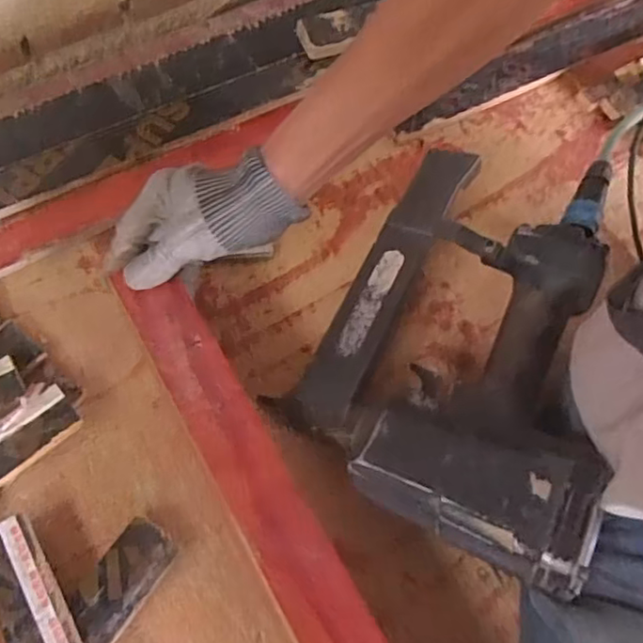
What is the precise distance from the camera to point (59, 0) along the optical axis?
591 millimetres

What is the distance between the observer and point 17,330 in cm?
48.7

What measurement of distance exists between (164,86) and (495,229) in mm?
360

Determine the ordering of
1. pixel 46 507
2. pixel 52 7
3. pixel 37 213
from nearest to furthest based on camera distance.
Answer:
pixel 46 507, pixel 37 213, pixel 52 7

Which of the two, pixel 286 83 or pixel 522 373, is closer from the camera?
pixel 522 373

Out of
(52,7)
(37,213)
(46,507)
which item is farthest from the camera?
(52,7)

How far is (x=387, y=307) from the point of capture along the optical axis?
527mm

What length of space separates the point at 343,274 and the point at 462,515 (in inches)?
9.46

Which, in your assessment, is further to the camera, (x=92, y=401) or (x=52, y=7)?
(x=52, y=7)

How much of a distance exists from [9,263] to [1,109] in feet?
0.606

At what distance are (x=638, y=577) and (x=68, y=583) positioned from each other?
1.206 feet

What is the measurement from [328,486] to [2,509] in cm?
24.8

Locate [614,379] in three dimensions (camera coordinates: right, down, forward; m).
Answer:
(0.179, 0.036, 0.427)

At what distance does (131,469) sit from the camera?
18.41 inches

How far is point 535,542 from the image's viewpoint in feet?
1.274

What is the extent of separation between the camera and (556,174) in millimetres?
656

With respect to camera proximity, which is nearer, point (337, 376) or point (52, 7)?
point (337, 376)

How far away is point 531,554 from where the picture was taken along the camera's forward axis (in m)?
0.390

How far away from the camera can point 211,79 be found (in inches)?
25.16

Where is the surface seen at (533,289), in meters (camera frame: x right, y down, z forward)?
(0.152, -0.025, 0.491)

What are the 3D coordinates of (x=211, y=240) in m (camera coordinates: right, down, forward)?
(-0.078, -0.056, 0.417)

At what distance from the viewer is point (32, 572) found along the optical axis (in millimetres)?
397

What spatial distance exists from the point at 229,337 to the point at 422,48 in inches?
10.57
